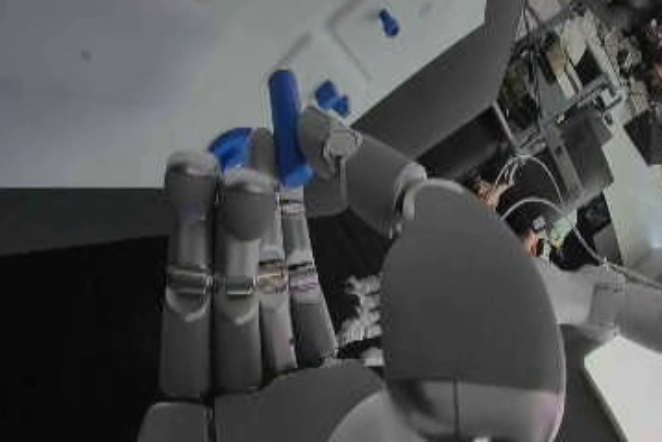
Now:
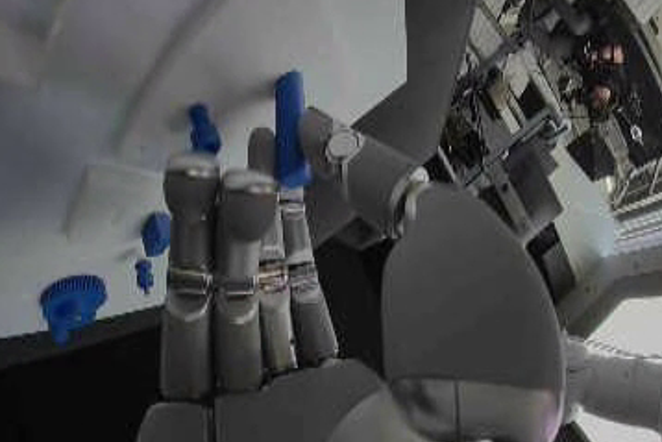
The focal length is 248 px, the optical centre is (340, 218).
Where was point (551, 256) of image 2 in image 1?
[602, 237]
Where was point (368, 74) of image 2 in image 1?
[461, 16]
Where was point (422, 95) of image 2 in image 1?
[491, 38]
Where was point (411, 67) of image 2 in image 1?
[486, 15]
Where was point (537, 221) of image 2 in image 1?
[588, 188]
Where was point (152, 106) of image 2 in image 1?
[362, 5]
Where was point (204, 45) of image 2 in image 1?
out of view
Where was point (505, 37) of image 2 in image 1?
[564, 4]
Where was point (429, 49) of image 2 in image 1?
[499, 3]
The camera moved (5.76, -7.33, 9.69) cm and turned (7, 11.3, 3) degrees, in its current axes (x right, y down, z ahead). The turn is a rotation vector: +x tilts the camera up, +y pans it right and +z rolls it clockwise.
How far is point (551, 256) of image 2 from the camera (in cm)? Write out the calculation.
In image 1: (602, 237)
Lens distortion: too large to triangulate
Depth ≈ 266.8 cm
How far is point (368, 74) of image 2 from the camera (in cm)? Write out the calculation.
In image 1: (461, 16)
Lens distortion: too large to triangulate
Depth ≈ 17.1 cm
